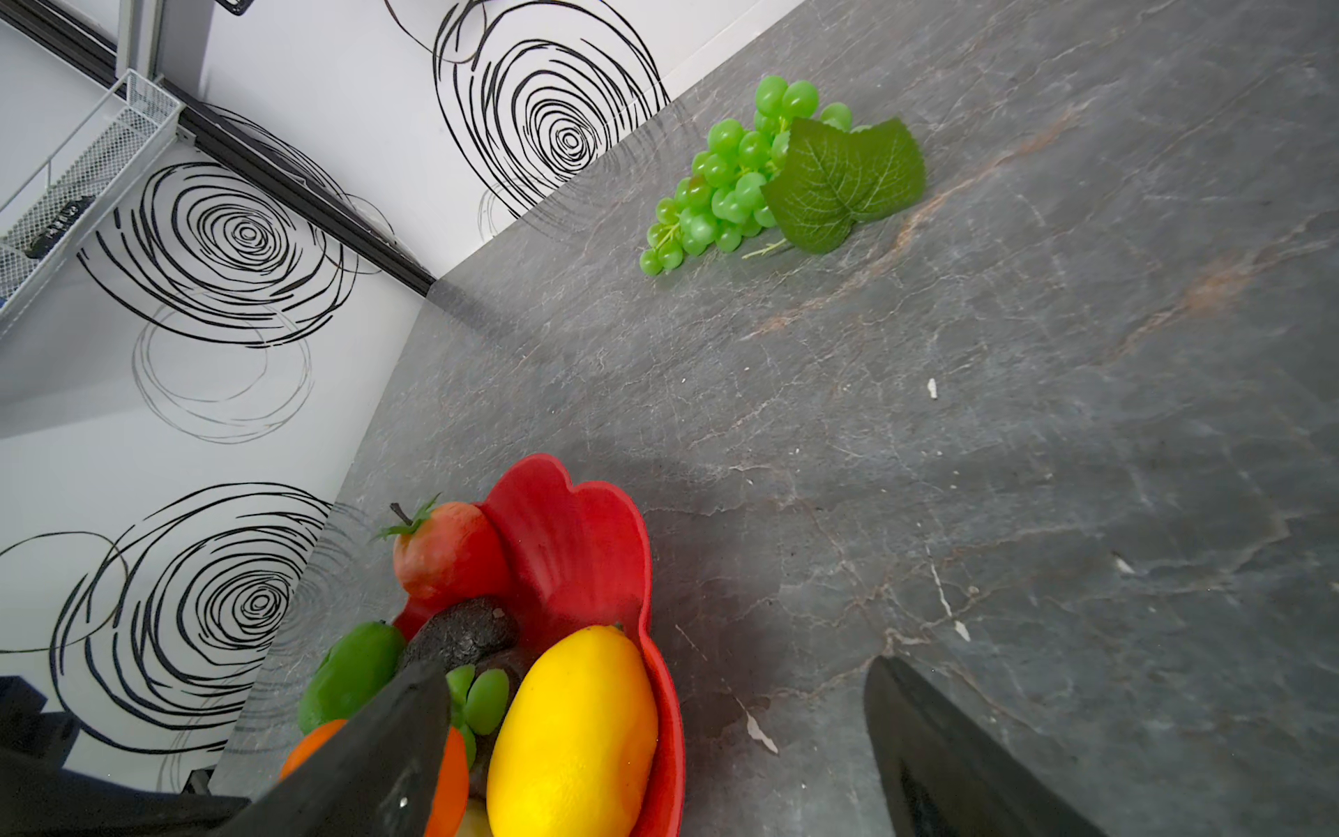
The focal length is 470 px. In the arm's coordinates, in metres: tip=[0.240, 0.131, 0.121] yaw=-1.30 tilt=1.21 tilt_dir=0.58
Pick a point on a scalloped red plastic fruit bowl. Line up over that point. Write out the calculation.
Scalloped red plastic fruit bowl: pixel (574, 530)
Where the gripper would land: (854, 721)
Gap right in the image ~ -0.126 m
Gap up in the image ~ 0.094 m
Image right, in the arm's axes = (cos(yaw), sin(yaw)) = (cos(-1.30), sin(-1.30)) = (0.267, -0.964)
Image up, in the arm's axes = (-sin(yaw), cos(yaw)) = (0.964, 0.267)
Move = gap right * image right + gap up * image up = -0.126 * (0.267, -0.964) + 0.094 * (0.964, 0.267) = (0.057, 0.147) m
New position = tip + move = (0.240, 0.131) + (0.057, 0.147) = (0.297, 0.278) m
Distance to move = sqrt(0.057**2 + 0.147**2) = 0.158 m
Lined up to begin with (within 0.02 m)? 0.158 >= 0.02, so no
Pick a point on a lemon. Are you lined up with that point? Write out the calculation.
Lemon: pixel (574, 751)
Where the gripper would land: (854, 721)
Gap right in the image ~ -0.084 m
Gap up in the image ~ -0.007 m
Image right, in the arm's axes = (cos(yaw), sin(yaw)) = (cos(-1.30), sin(-1.30)) = (0.267, -0.964)
Image up, in the arm's axes = (-sin(yaw), cos(yaw)) = (0.964, 0.267)
Move = gap right * image right + gap up * image up = -0.084 * (0.267, -0.964) + (-0.007) * (0.964, 0.267) = (-0.029, 0.079) m
New position = tip + move = (0.240, 0.131) + (-0.029, 0.079) = (0.211, 0.210) m
Distance to move = sqrt((-0.029)**2 + 0.079**2) = 0.084 m
Lined up (within 0.02 m)? 0.084 >= 0.02, so no
